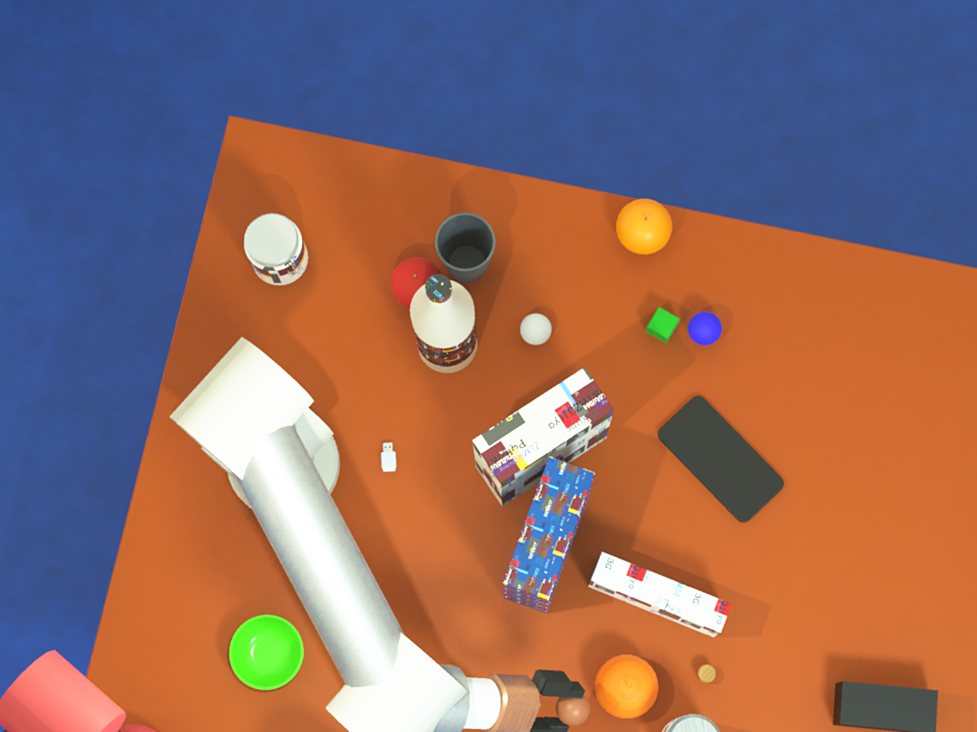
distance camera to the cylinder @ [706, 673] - 2.42 metres
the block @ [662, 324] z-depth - 2.50 metres
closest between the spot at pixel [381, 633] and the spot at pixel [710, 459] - The spot at pixel [381, 633]
